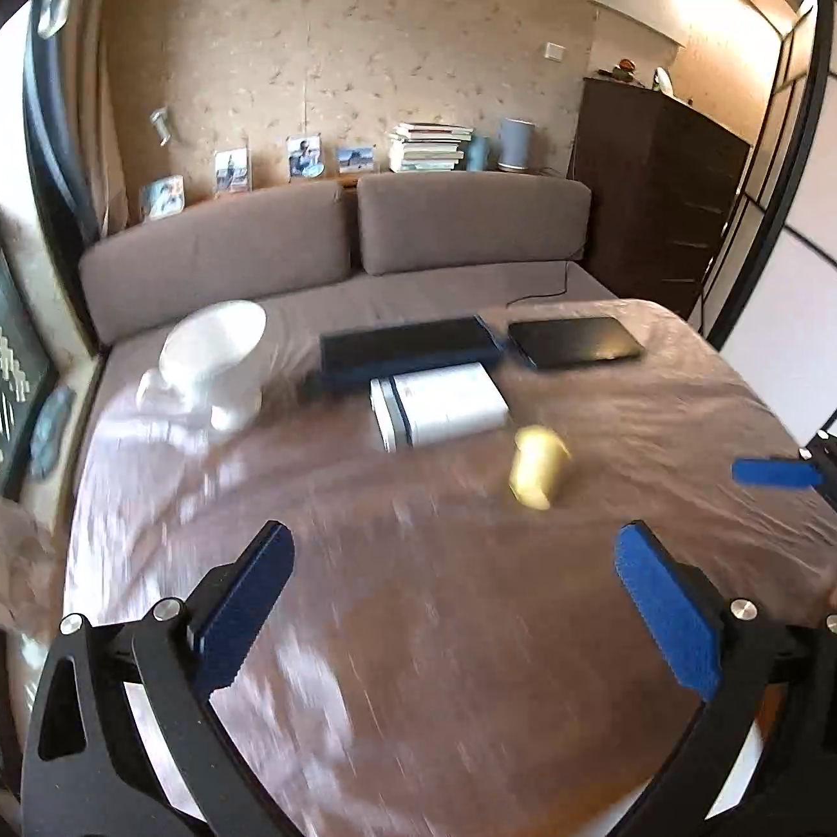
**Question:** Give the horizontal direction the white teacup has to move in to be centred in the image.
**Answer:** Right.

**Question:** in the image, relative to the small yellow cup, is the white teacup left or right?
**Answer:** Left.

